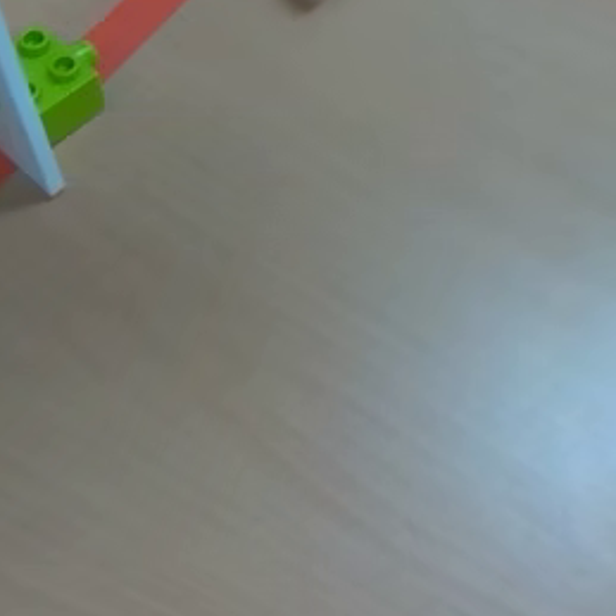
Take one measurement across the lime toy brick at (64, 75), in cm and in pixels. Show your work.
Actual span ≈ 3.4 cm
Edge pixels: (51, 35), (82, 127)
Span in the image = √((82 - 51)² + (127 - 35)²) = 97 px
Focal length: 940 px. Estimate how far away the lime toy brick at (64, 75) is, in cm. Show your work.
Depth = focal length × actual span / span in the image = 940 × 3.4 / 97 = 32.9 cm
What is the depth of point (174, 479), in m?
0.281
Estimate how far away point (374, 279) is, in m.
0.320
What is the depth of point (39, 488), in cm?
27.6
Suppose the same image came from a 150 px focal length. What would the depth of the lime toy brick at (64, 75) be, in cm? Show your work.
Depth = focal length × actual span / span in the image = 150 × 3.4 / 97 = 5.3 cm
